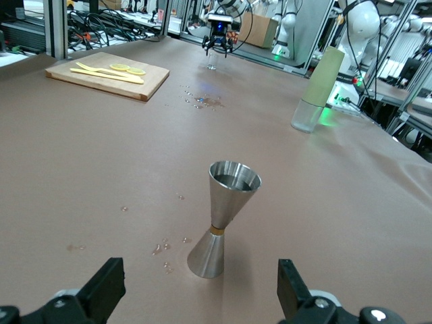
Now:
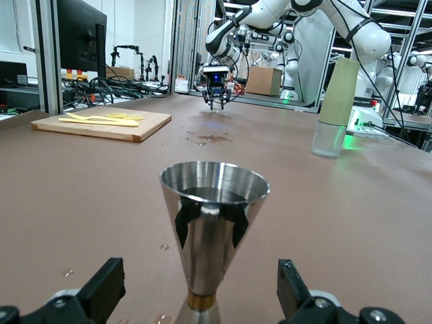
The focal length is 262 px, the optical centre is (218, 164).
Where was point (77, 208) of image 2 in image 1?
[113, 163]
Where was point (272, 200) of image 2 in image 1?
[254, 167]
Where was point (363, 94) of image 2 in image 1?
[346, 71]
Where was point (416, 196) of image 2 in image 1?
[361, 173]
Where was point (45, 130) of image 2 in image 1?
[59, 79]
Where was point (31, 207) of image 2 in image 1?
[80, 159]
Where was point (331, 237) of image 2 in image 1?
[291, 200]
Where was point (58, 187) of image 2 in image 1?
[93, 143]
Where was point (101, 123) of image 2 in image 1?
[110, 77]
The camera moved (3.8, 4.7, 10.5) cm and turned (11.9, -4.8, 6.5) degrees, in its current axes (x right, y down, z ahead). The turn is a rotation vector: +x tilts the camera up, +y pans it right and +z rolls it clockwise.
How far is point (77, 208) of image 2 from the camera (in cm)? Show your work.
Same point in image 1: (113, 163)
Lens distortion: small
Without the rotation = (113, 163) rotated by (-11.9, 4.8, -6.5) degrees = (139, 228)
Parallax in x = 139 - 77 = 62 px
Pixels from centre = 139 - 218 = -79 px
Depth = (focal length * move right - pixels from centre * move ahead) / parallax = (262 * 3.8 - (-79) * 10.5) / 62 = (995.6 - (-829.5)) / 62 = 1825.1 / 62 = 29.4 cm
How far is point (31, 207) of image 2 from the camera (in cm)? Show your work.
Same point in image 1: (80, 159)
Lens distortion: small
Without the rotation = (80, 159) rotated by (-11.9, 4.8, -6.5) degrees = (107, 227)
Parallax in x = 107 - 31 = 76 px
Pixels from centre = 107 - 218 = -111 px
Depth = (focal length * move right - pixels from centre * move ahead) / parallax = (262 * 3.8 - (-111) * 10.5) / 76 = (995.6 - (-1165.5)) / 76 = 2161.1 / 76 = 28.4 cm
